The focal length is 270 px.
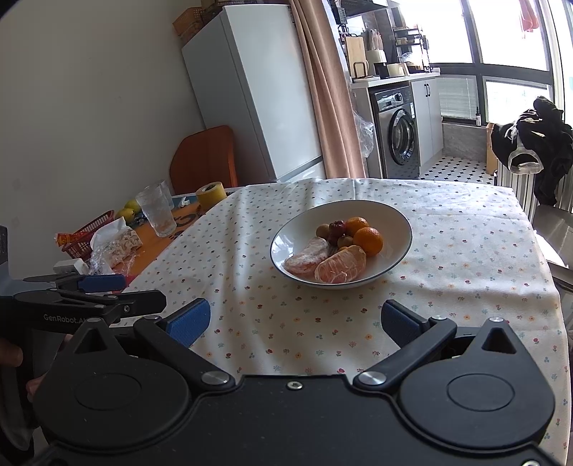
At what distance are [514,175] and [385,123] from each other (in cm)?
96.6

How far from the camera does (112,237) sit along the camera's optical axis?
22.67 inches

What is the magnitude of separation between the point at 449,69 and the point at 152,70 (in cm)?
258.6

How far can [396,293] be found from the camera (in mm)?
310

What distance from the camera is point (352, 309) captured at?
30.9 centimetres

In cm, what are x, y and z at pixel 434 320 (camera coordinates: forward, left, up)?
(8.5, -5.1, -3.1)

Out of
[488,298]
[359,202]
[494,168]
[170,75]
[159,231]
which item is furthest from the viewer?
[494,168]

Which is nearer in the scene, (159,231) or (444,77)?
(159,231)

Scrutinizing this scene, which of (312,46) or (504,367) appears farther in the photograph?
(312,46)

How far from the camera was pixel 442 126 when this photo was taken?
226.8cm

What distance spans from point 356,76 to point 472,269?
1.666 metres

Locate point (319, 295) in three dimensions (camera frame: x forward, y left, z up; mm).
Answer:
(343, -33, -76)

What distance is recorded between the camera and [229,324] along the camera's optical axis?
335 millimetres

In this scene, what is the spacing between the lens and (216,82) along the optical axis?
1102 mm

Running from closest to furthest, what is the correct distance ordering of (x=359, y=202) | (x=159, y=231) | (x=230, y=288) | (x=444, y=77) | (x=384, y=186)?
(x=230, y=288), (x=359, y=202), (x=384, y=186), (x=159, y=231), (x=444, y=77)

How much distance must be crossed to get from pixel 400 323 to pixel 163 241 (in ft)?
2.071

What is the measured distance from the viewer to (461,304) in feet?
0.856

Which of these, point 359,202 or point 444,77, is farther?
point 444,77

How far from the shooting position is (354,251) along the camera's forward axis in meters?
0.344

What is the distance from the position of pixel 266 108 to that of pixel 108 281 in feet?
3.380

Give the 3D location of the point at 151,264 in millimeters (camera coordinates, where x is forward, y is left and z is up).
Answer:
(505, 302, -58)

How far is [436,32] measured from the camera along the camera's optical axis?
1792 mm

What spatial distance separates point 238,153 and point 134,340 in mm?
1308
